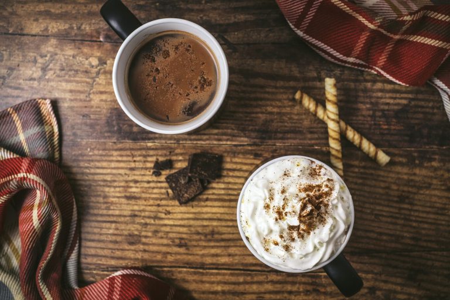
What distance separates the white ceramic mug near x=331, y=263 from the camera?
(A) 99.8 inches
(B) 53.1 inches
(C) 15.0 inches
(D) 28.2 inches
(C)
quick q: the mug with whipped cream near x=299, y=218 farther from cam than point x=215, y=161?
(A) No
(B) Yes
(A)
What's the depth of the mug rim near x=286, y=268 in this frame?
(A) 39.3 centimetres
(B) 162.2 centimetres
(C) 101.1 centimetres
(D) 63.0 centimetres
(A)
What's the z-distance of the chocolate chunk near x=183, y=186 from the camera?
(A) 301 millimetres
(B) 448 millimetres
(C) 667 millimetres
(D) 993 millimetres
(B)
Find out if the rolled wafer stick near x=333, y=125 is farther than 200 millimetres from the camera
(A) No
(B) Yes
(B)
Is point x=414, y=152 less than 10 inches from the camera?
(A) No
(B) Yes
(A)
